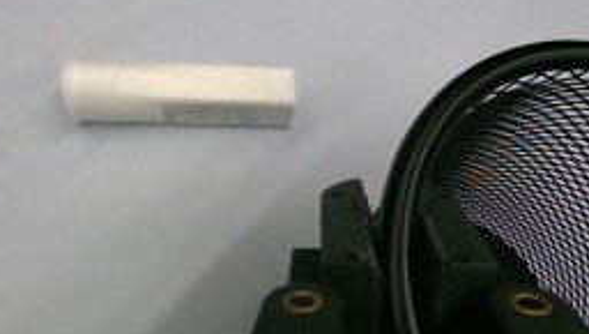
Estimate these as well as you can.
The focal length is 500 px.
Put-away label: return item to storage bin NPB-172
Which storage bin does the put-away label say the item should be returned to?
NPB-172
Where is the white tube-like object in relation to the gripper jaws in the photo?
It lies on the pale surface, above and to the left of the gripper jaws.
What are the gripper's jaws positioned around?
The rim of a black mesh container
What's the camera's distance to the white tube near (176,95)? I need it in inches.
8.2 inches
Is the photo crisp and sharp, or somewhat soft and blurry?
Somewhat soft and blurry
